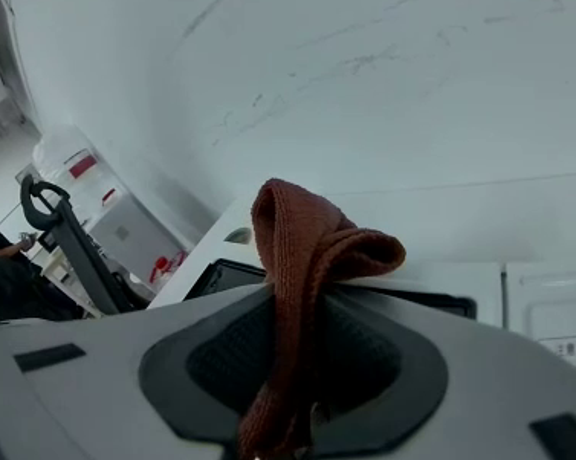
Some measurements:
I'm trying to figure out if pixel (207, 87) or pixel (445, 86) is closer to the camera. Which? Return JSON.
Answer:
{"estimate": "pixel (445, 86)"}
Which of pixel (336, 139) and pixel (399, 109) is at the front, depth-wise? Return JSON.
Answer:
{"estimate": "pixel (399, 109)"}
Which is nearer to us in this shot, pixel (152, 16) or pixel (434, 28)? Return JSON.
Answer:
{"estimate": "pixel (434, 28)"}
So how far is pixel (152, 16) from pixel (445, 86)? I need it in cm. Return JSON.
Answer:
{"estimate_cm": 40.8}
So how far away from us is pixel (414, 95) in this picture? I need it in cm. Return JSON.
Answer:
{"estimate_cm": 17.7}
